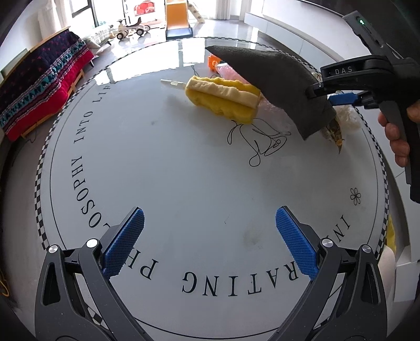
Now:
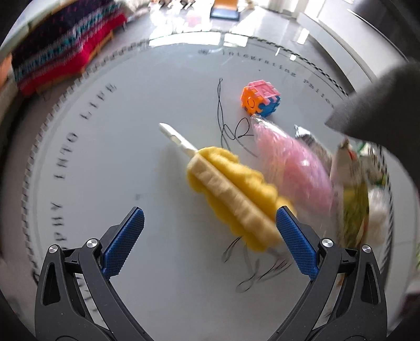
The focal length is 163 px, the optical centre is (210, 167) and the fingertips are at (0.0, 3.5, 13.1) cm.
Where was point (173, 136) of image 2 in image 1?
[168, 81]
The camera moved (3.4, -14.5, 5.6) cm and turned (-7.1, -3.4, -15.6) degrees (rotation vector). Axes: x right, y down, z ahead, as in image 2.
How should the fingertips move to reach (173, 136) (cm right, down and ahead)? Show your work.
In image 1: (168, 81)
Lens distortion: too large to triangulate
Estimated depth: about 18.3 cm
Right of the camera: about -4.3 cm
Down from the camera: about -3.6 cm
Offset = (right, down, depth) - fingertips = (-4.3, -3.6, 18.3) - (0.0, 3.5, 13.1) = (-4.3, -7.1, 5.2) cm
Is that point where the fingertips would close? no
